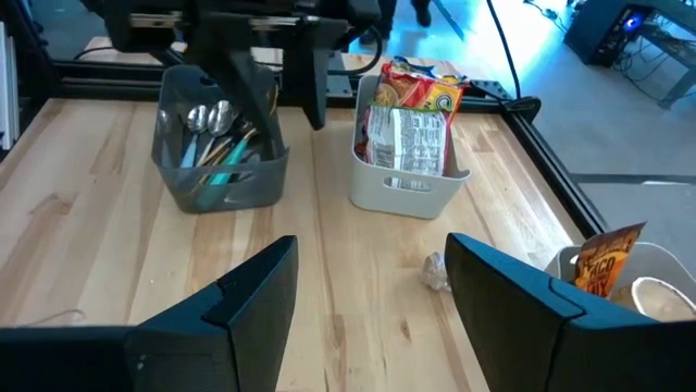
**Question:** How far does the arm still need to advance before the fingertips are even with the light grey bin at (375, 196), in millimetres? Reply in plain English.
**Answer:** To be level with the light grey bin at (375, 196), the gripper must still advance 300 mm.

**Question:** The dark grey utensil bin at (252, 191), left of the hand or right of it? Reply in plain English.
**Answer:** To grasp the dark grey utensil bin at (252, 191), the jaws have to slide left.

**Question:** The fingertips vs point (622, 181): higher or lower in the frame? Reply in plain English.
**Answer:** The fingertips are lower in the frame.

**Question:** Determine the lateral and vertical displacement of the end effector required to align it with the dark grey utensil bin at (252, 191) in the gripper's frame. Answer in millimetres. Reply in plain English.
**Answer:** The alignment correction needed for the dark grey utensil bin at (252, 191) in the end effector's frame is 115 mm to the left and 80 mm down.

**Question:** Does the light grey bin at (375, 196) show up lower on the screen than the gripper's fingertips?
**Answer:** No.

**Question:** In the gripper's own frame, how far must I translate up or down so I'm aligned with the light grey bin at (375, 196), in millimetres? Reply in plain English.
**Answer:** For the arm to point straight at the light grey bin at (375, 196), its up/down shift in the gripper's own frame is 96 mm down.

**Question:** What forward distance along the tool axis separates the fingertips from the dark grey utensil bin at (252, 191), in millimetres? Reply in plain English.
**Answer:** Ignoring sideways offset, the dark grey utensil bin at (252, 191) is ahead of the fingertips along the tool axis by 275 mm.

